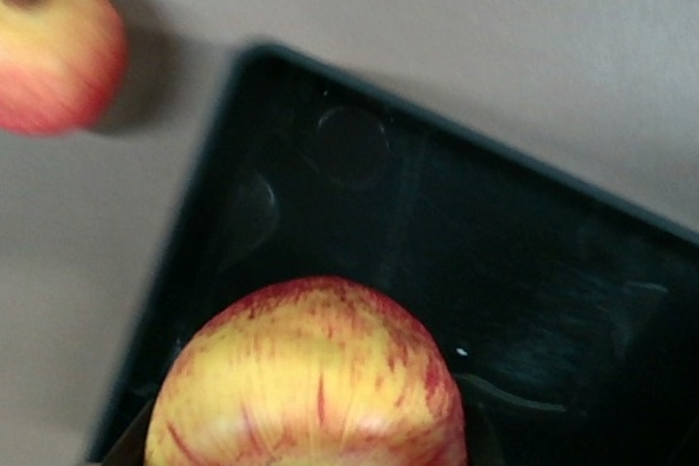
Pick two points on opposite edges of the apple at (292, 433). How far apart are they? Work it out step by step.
True size ≈ 6.3 cm
Opposite edges: (147, 433), (465, 433)
Size in pixels = 465 - 147 = 318 px
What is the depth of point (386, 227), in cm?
33.6
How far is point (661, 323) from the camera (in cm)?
34.8
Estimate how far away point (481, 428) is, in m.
0.14
